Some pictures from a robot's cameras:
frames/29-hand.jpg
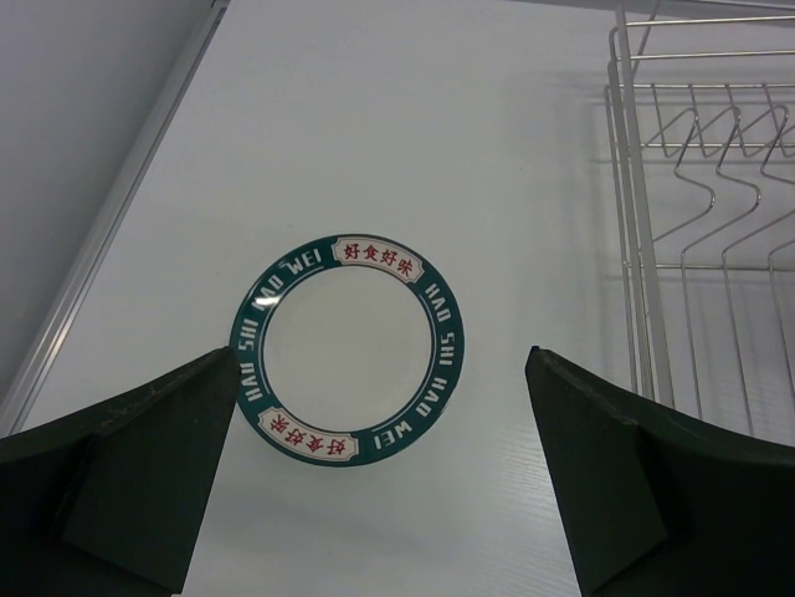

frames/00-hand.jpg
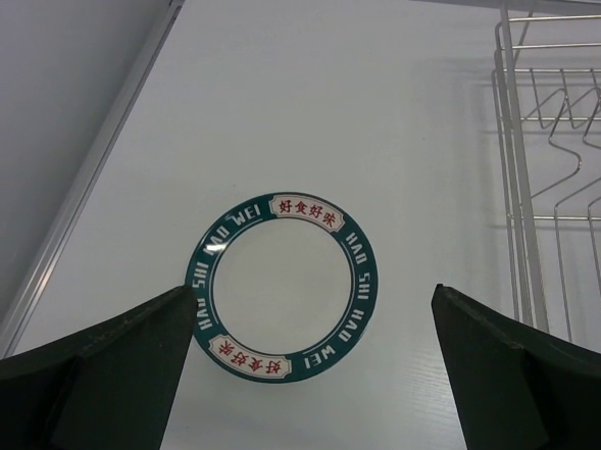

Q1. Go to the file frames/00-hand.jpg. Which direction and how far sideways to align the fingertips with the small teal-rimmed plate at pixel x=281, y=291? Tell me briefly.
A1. 3.9 cm to the left, more or less.

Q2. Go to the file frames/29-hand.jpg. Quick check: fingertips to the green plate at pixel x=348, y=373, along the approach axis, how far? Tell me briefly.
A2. About 11.6 cm along the axis.

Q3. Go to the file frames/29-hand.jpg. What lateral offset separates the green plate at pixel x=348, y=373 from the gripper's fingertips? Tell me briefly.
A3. It comes to 3.4 cm to the left.

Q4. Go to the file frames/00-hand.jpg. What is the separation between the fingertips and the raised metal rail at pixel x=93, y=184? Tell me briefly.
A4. It's 41.2 cm.

